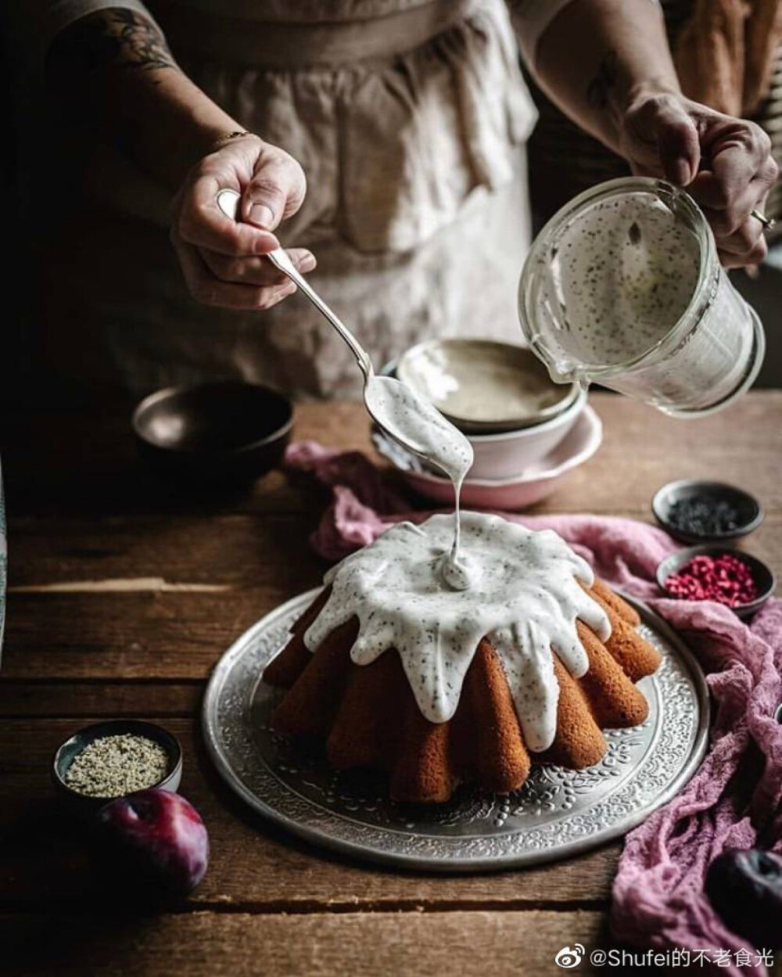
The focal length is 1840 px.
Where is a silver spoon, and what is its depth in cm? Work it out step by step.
Position in the image: (381, 391)
Edge pixels: (220, 192), (463, 475)
Size in pixels = √((463 − 220)² + (475 − 192)²) = 373 px
Physical size ≈ 22.6 cm
Distance = focal length × physical size ÷ size in pixels = 1840 × 22.6 ÷ 373 = 111.5 cm
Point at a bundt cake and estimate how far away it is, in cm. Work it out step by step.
Position in the image: (463, 659)
Edge pixels: (263, 674), (653, 648)
Size in pixels = √((653 − 263)² + (674 − 648)²) = 391 px
Physical size ≈ 22.2 cm
Distance = focal length × physical size ÷ size in pixels = 1840 × 22.2 ÷ 391 = 104.5 cm
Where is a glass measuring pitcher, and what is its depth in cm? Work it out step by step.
Position in the image: (640, 300)
Edge pixels: (550, 220), (741, 392)
Size in pixels = √((741 − 550)² + (392 − 220)²) = 257 px
Physical size ≈ 16.0 cm
Distance = focal length × physical size ÷ size in pixels = 1840 × 16.0 ÷ 257 = 114.6 cm
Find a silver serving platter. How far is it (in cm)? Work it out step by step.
Position in the image: (468, 816)
Edge pixels: (214, 761), (686, 777)
Size in pixels = √((686 − 214)² + (777 − 761)²) = 472 px
Physical size ≈ 26.7 cm
Distance = focal length × physical size ÷ size in pixels = 1840 × 26.7 ÷ 472 = 104.1 cm
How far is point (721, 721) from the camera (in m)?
1.081
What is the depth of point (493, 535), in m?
1.119
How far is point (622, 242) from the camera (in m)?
1.152
